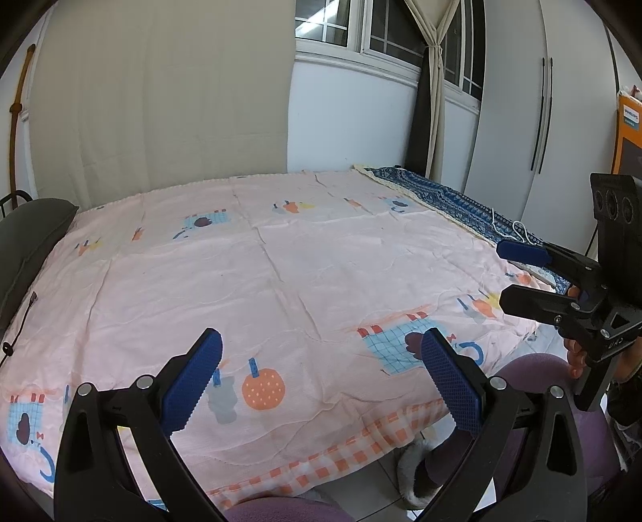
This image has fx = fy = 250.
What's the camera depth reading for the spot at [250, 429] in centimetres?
18.4
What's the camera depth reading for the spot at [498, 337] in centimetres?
29.2
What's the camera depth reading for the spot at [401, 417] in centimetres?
18.3
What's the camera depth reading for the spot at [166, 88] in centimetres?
59.4
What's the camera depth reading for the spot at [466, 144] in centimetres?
132.8
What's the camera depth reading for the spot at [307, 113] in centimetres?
90.0
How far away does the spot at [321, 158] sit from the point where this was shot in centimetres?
103.9
